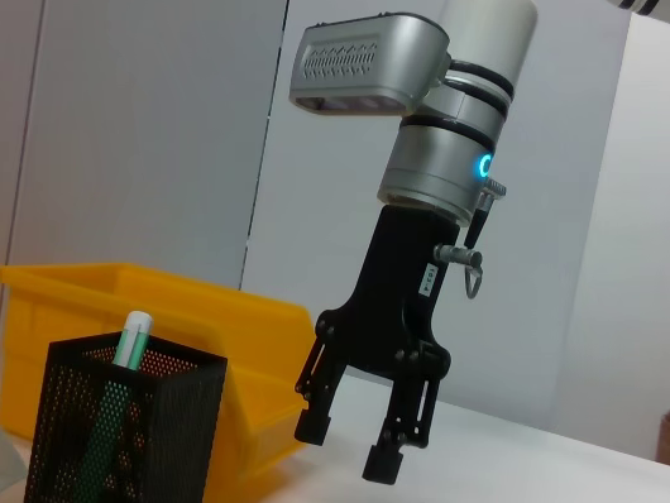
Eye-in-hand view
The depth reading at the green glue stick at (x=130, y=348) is 45.0cm.
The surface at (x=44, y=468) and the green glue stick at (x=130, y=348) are 8.0cm apart.
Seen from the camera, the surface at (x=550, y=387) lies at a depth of 90.5cm.
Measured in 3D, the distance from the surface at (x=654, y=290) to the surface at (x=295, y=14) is 207.1cm.
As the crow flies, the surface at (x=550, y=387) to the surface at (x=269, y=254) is 38.2cm.
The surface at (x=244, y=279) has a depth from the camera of 102.2cm.
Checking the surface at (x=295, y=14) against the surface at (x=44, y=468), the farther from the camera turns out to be the surface at (x=295, y=14).
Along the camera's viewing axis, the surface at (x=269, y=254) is 101.0cm out.
